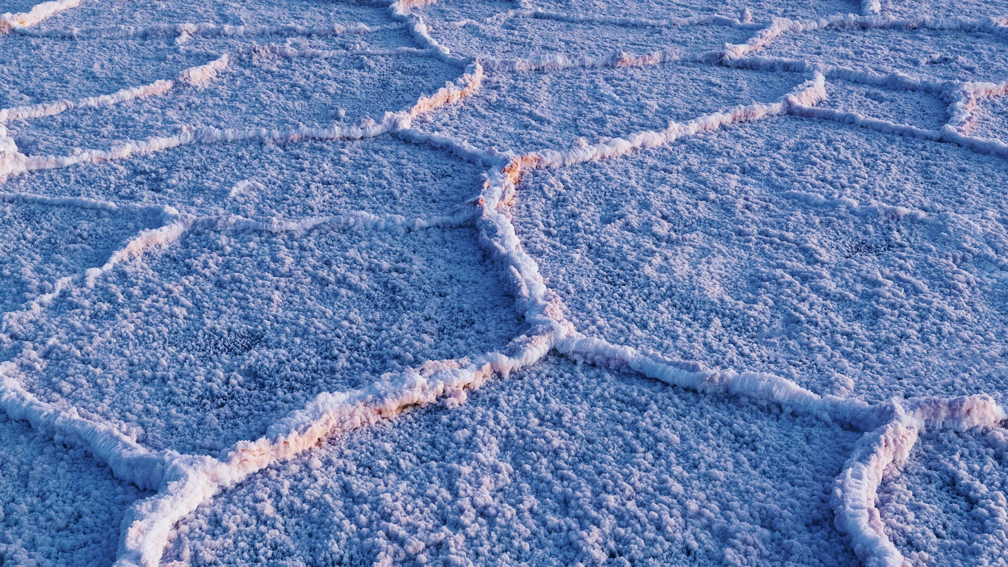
Euclidean the polygonal salt tile at [261, 325]–the pink-tinged salt ridge at [306, 435]:
0.45 m.
distance from camera to the pink-tinged salt ridge at [306, 435]:
2.73 m.
